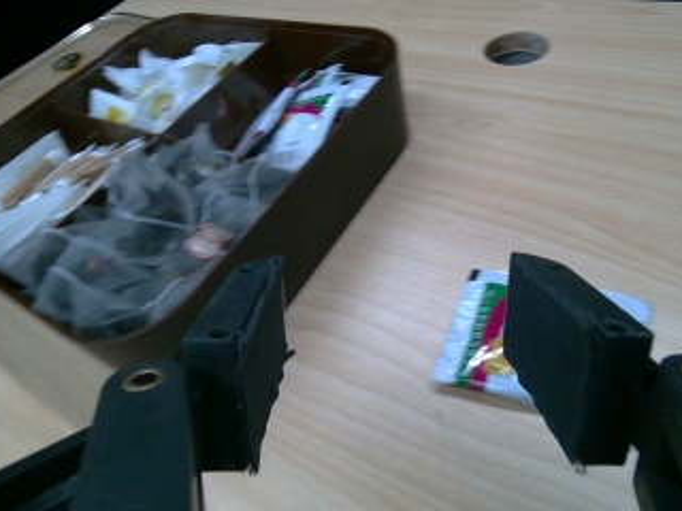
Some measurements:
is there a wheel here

no

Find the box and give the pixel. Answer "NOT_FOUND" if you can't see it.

<333, 203>

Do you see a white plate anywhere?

no

